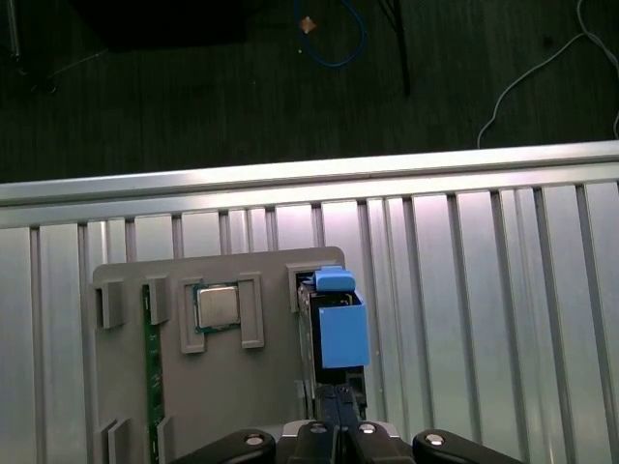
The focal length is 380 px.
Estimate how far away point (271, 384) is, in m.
0.306
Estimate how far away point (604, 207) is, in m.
0.338
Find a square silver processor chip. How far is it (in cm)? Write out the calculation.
Position in the image: (218, 302)
Opposite edges: (197, 308), (238, 305)
Size in the image = √((238 - 197)² + (308 - 305)²) = 41 px
Actual size ≈ 3.1 cm
Depth = focal length × actual size / size in the image = 380 × 3.1 / 41 = 28.7 cm
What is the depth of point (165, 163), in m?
1.145
